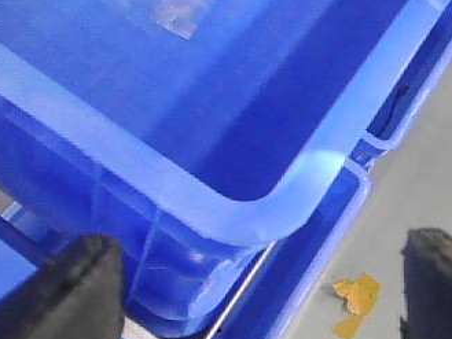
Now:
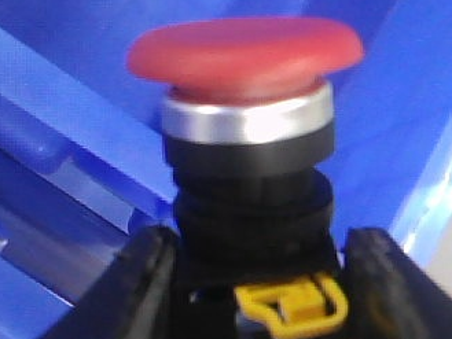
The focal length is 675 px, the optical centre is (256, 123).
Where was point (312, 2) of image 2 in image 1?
[268, 85]
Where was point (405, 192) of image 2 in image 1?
[295, 157]
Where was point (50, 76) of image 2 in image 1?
out of view
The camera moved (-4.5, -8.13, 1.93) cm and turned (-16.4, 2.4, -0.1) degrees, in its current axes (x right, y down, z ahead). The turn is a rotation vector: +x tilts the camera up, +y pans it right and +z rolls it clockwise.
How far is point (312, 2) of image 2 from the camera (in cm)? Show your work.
Match in image 1: (268, 85)
Lens distortion: small
With the camera's turn undone = (268, 85) rotated by (16.4, -2.4, 0.1) degrees = (240, -118)
Disparity in y = -118 - 2 = -120 px
Pixels from centre = -118 - 123 = -241 px
Depth = (focal length · move down - pixels from centre · move ahead) / disparity = (675 · (-8.13) - (-241) · 1.93) / (-120) = (-5487.75 - (-465.13)) / (-120) = -5022.62 / (-120) = 41.9 cm
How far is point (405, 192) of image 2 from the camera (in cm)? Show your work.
Match in image 1: (295, 157)
Lens distortion: small
With the camera's turn undone = (295, 157) rotated by (16.4, -2.4, 0.1) degrees = (267, -39)
Disparity in y = -39 - 192 = -231 px
Pixels from centre = -39 - 123 = -162 px
Depth = (focal length · move down - pixels from centre · move ahead) / disparity = (675 · (-8.13) - (-162) · 1.93) / (-231) = (-5487.75 - (-312.66)) / (-231) = -5175.09 / (-231) = 22.4 cm
